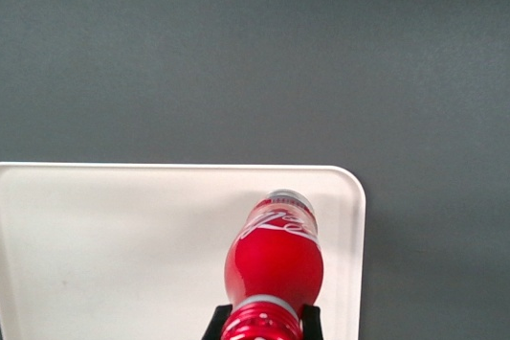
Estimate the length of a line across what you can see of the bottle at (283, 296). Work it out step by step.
Actual size ~ 4.1 cm
Edges: (226, 291), (315, 299)
Size in the image = sqrt((315 - 226)**2 + (299 - 291)**2) = 89 px
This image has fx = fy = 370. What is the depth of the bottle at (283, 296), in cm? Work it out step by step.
Distance from the camera = focal length * actual size / size in the image = 370 * 4.1 / 89 = 17.0 cm
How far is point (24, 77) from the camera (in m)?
0.34
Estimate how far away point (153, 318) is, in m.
0.39
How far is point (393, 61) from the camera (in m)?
0.32
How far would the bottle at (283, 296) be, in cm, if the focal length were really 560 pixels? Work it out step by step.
Distance from the camera = focal length * actual size / size in the image = 560 * 4.1 / 89 = 25.8 cm
